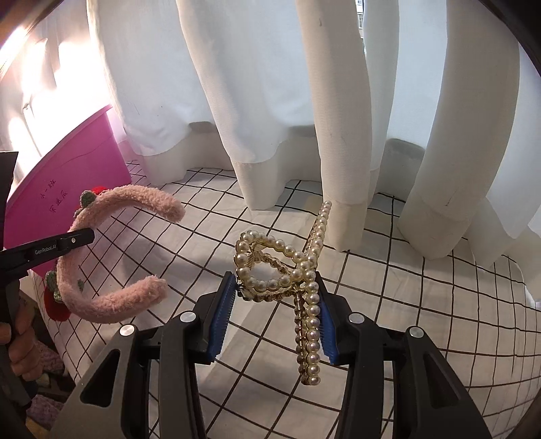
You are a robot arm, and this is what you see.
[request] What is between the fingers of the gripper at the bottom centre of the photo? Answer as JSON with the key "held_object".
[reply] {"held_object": "pearl-beaded hair clip"}
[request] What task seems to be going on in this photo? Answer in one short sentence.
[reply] Hair accessories seem to be being picked up and sorted or put away.
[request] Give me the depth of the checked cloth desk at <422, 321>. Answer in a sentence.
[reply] The depth is 14.7cm.
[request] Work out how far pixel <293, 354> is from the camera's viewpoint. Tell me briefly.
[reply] Approximately 15.3cm.
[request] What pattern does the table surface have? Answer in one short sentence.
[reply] It is white with a grid of thin black lines.
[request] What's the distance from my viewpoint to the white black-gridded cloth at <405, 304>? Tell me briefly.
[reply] Close to 16.3cm.
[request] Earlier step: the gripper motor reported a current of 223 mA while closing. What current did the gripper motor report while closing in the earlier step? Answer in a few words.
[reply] 223 mA
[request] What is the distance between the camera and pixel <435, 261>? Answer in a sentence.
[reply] It's 18.3cm away.
